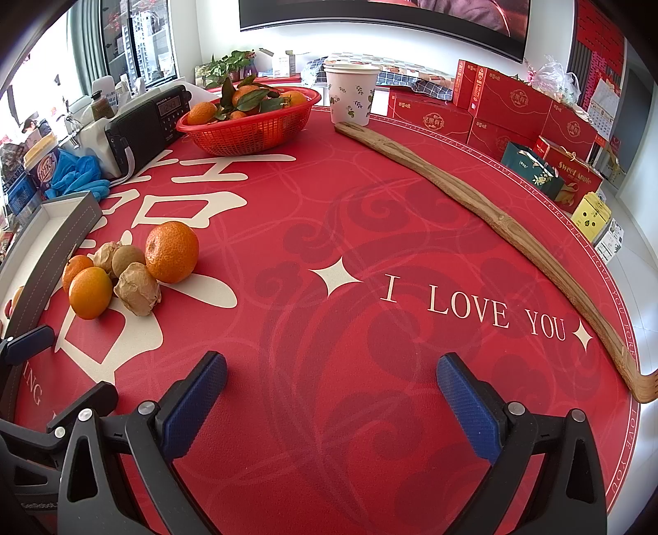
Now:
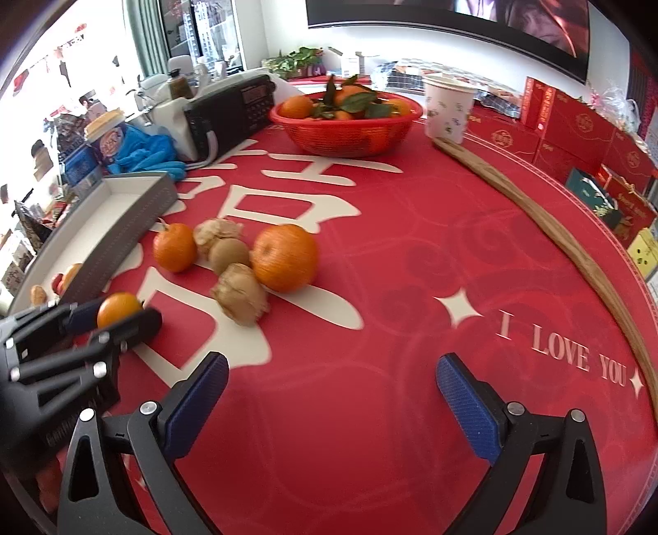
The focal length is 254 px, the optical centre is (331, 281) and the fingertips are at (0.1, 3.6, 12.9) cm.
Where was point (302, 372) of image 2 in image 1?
[186, 352]
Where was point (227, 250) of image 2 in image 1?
[122, 254]
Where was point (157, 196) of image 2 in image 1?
[83, 215]
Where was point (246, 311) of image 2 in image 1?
[142, 303]
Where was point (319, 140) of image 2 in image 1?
[218, 142]
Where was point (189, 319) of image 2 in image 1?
[105, 318]
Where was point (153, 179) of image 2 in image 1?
[78, 200]
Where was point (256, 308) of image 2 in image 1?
[149, 299]
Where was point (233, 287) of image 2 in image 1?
[127, 282]
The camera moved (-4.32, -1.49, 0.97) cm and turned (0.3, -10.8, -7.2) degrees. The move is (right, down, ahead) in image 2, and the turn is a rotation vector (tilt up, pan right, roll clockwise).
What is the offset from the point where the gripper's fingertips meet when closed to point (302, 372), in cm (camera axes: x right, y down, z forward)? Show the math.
Same point in image 1: (186, 352)
Lens distortion: too large to triangulate
Estimated depth ≈ 11.7 cm
Right of the camera ≈ -1.4 cm
Down from the camera ≈ 4.4 cm
From the fingertips = (right, down, depth) - fingertips = (-1.4, 4.4, 11.7) - (0.1, 3.6, 12.9) = (-1.5, 0.8, -1.2) cm
Is that point where the fingertips would close? yes
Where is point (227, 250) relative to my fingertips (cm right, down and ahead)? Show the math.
Same point in image 1: (122, 254)
Lens distortion: too large to triangulate
Estimated depth ≈ 14.0 cm
Right of the camera ≈ -6.1 cm
Down from the camera ≈ -1.8 cm
From the fingertips = (right, down, depth) - fingertips = (-6.1, -1.8, 14.0) - (0.1, 3.6, 12.9) = (-6.2, -5.4, 1.1) cm
Is that point where the fingertips would close? no
